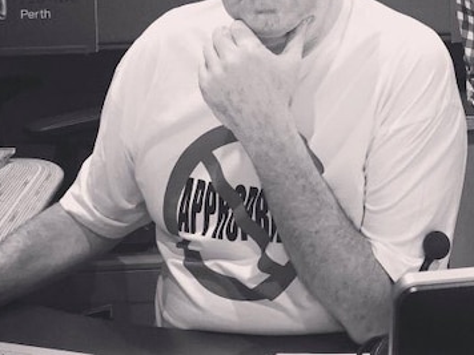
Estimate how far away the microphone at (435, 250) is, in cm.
142.9
